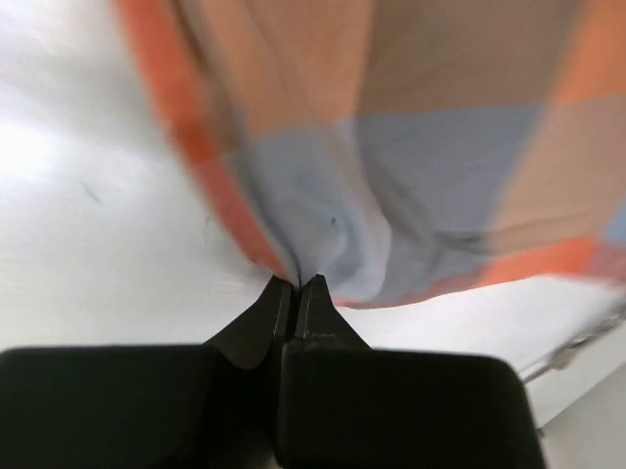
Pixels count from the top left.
Q1. Forward gap along the gripper's axis between gripper tips and the placemat at (411, 166)?
A1. 0.066 meters

Q2. In this wrist-cam shot, is the placemat at (411, 166) right of the fingers?
A2. Yep

